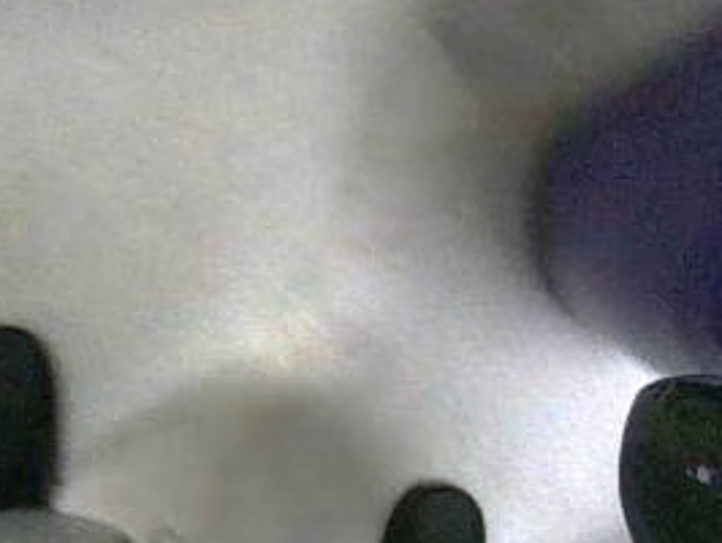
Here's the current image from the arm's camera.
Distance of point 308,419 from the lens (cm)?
~67.2 cm.
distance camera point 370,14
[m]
~0.670 m.
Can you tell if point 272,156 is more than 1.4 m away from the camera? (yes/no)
No.
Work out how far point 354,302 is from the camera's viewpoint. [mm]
~677 mm.
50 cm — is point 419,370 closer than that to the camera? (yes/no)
No.
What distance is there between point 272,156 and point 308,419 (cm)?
~16.0 cm.
